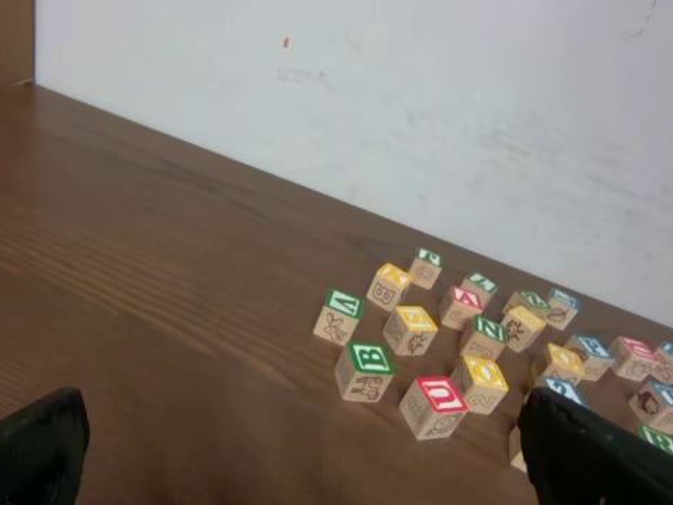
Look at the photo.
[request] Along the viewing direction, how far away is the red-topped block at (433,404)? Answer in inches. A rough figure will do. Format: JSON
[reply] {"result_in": 12}
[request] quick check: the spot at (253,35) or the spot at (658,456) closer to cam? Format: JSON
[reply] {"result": "spot at (658,456)"}
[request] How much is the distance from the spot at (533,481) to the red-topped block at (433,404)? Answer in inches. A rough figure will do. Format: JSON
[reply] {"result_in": 9}
